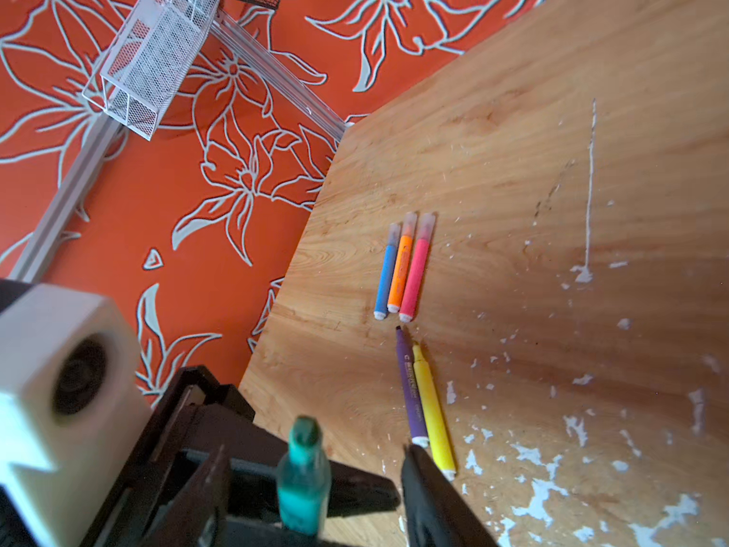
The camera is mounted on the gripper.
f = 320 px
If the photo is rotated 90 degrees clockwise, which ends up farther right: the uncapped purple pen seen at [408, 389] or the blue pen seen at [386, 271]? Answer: the blue pen
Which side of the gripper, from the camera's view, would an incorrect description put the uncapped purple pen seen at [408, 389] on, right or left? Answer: left
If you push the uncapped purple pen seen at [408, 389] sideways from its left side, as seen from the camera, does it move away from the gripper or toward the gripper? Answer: away from the gripper
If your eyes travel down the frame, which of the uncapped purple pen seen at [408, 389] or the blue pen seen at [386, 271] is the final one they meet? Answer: the uncapped purple pen
